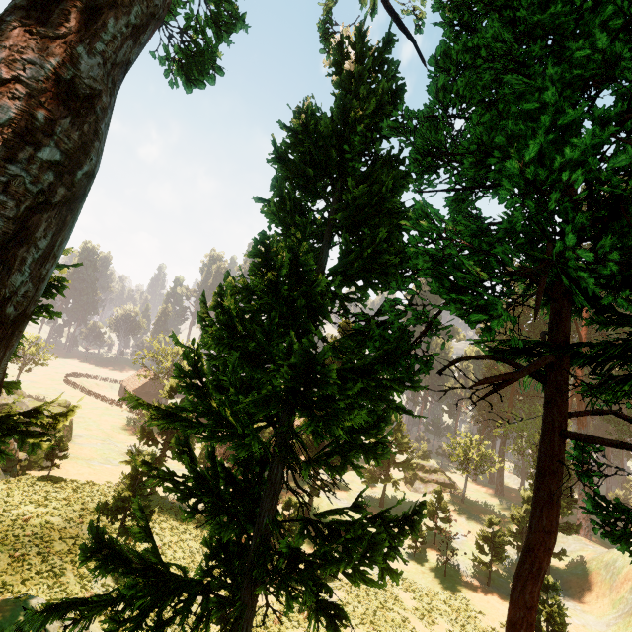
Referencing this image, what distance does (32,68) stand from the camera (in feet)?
10.4

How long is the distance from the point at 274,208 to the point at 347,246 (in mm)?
2193

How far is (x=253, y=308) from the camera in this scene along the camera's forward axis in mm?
8648

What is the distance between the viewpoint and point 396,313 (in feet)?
26.0

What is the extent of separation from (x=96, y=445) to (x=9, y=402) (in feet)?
52.3

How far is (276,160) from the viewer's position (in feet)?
32.4

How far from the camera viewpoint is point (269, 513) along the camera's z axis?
8531mm

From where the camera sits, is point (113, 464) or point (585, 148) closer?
point (585, 148)

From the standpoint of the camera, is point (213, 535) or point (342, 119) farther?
point (213, 535)

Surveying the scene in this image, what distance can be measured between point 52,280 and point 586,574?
167ft

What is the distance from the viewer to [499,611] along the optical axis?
26984 millimetres

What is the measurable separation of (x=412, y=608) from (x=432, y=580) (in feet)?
19.5

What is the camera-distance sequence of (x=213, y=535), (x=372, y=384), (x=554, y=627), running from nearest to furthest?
1. (x=372, y=384)
2. (x=213, y=535)
3. (x=554, y=627)

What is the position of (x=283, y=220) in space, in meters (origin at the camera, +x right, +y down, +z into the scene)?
(-0.95, -2.82, 9.36)

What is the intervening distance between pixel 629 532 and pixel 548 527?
2.27 metres

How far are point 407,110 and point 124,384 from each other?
8926 cm

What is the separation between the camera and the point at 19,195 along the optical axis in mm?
2994

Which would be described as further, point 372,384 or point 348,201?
point 348,201

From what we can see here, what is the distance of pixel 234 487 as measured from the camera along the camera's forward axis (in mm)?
10141

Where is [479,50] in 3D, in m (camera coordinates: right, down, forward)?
(4.32, -7.00, 8.34)

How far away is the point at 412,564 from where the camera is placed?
105 feet

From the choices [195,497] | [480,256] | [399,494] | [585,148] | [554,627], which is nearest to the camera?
[585,148]

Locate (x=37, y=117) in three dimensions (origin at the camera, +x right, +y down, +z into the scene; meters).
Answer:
(-2.76, -1.97, 3.12)
